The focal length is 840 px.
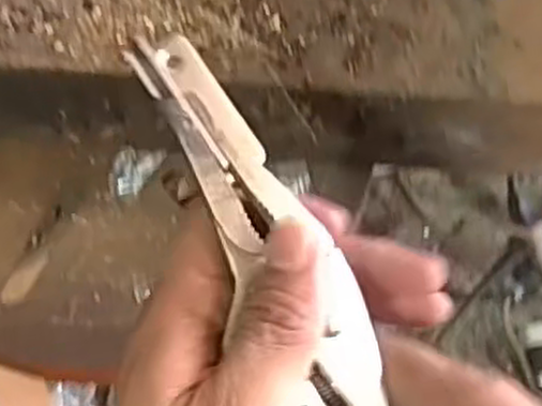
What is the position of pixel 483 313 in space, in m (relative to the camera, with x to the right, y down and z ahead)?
(0.258, 0.133, 1.031)

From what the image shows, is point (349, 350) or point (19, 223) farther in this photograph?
point (19, 223)

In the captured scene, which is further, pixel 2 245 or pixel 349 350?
pixel 2 245

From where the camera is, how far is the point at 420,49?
452mm

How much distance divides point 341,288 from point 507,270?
77.9cm

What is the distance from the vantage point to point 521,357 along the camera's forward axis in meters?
0.989

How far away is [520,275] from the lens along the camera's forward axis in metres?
0.992

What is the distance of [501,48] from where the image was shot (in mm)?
458

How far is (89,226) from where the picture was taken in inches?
19.02

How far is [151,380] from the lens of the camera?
0.848 feet

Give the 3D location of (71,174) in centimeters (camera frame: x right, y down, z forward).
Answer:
(-11.6, -1.7, 49.4)

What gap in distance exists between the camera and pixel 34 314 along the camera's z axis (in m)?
0.457

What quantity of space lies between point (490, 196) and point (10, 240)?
774mm

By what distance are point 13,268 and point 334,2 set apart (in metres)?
0.231

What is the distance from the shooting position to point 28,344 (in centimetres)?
45.4

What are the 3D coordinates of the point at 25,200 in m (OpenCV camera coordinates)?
(-0.140, -0.002, 0.487)

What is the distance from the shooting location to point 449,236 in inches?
43.19

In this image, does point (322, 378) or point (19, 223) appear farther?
point (19, 223)

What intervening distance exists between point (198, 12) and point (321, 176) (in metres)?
0.124

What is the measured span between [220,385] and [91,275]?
23.3 centimetres

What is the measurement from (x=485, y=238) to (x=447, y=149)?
660 mm
